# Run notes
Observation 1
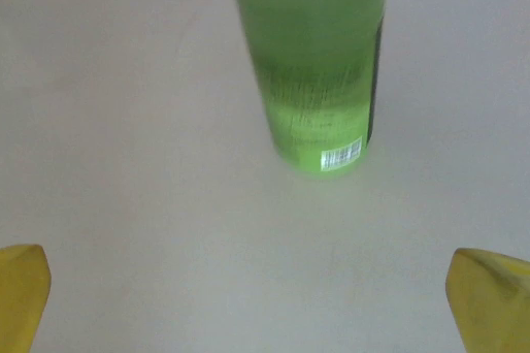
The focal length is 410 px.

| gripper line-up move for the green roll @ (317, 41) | right 21 mm, then up 39 mm |
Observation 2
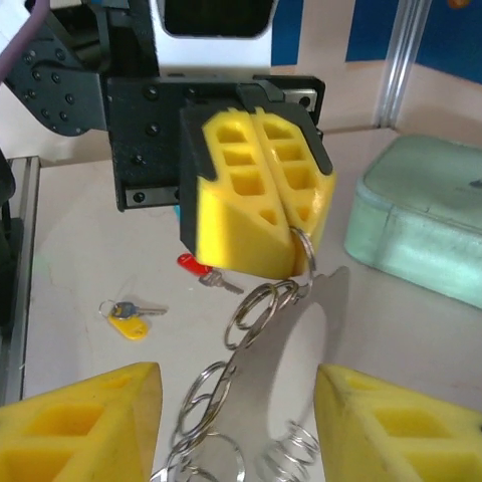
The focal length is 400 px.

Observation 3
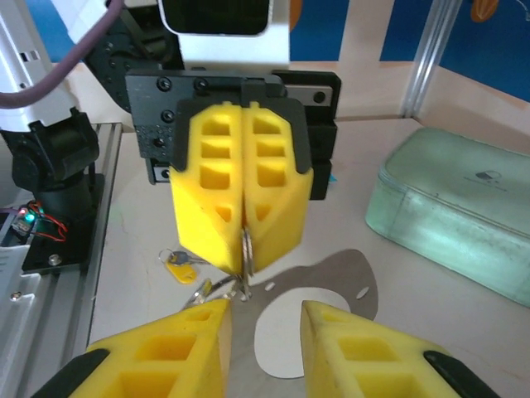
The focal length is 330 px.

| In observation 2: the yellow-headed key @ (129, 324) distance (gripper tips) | 308 mm |
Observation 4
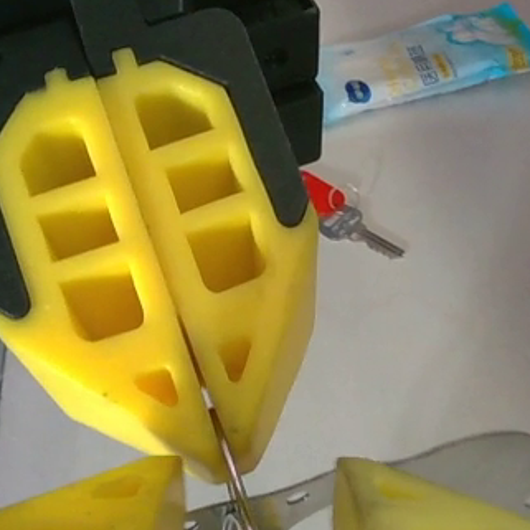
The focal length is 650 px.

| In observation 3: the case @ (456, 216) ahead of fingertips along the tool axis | 265 mm |
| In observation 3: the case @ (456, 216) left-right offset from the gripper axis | right 223 mm |
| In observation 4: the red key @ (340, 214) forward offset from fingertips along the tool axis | 273 mm |
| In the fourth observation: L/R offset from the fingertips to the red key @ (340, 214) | right 47 mm |
